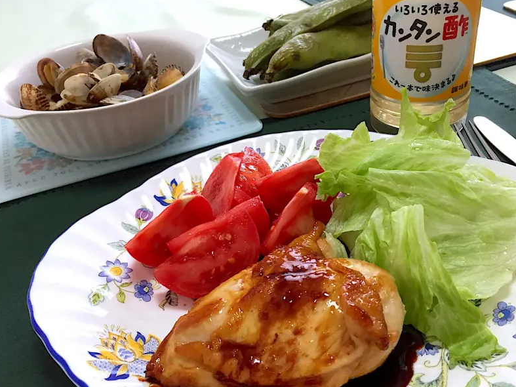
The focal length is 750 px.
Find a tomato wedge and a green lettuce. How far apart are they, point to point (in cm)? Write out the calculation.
Tomato wedge: pixel (210, 254), depth ≈ 42.3 cm
Green lettuce: pixel (442, 227), depth ≈ 41.5 cm
Difference in the image plane ≈ 13.0 cm
Depth difference = 42.3 − 41.5 = 0.8 cm
Distance = √(difference in the image plane² + depth difference²) = √(13.0² + 0.8²) = 13.0 cm
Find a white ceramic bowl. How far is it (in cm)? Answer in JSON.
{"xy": [105, 120], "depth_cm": 51.4}
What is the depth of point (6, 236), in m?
0.487
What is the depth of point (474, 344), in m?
0.375
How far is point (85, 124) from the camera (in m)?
0.514
